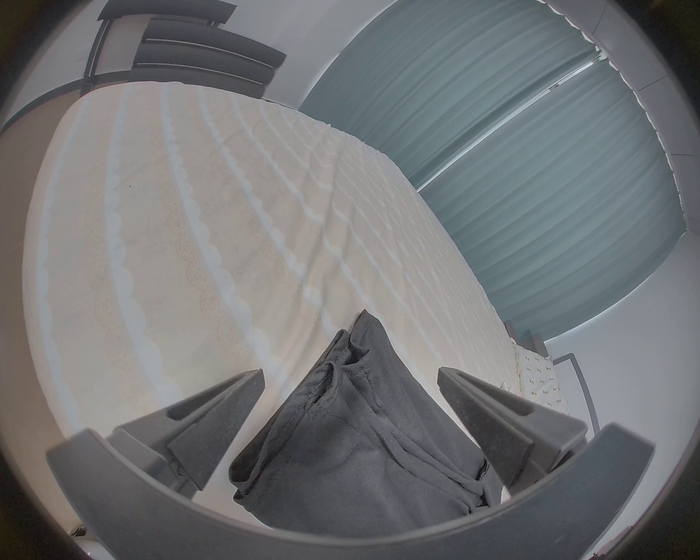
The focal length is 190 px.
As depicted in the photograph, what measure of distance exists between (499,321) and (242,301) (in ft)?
4.736

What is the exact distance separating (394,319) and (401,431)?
0.154 meters

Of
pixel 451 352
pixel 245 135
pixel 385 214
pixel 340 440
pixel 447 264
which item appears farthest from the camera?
pixel 447 264

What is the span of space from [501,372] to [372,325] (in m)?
0.772

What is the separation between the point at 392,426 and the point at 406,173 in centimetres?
164.0

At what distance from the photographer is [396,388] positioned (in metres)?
0.201

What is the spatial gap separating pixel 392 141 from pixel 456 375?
1.748m

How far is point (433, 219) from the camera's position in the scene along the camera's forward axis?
972mm

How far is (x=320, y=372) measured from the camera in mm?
158

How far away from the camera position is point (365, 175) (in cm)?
54.2

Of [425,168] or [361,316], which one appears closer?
[361,316]

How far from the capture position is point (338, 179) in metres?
0.393

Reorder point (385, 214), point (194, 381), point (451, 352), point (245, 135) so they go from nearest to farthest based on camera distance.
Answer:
point (194, 381) < point (245, 135) < point (451, 352) < point (385, 214)

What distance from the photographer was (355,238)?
0.314m

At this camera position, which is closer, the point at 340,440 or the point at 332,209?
the point at 340,440

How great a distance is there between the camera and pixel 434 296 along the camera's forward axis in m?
0.427

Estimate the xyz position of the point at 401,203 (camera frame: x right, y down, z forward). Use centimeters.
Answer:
(19.0, -27.6, 64.6)

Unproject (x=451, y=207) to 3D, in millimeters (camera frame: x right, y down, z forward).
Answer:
(804, -568, 1310)

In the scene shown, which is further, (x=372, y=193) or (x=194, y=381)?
(x=372, y=193)

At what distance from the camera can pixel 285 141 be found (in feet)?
1.110

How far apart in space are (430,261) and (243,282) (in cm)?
49.9

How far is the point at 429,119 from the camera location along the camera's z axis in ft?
3.641

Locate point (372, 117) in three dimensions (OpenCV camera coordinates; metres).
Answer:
(0.200, -1.396, 1.307)
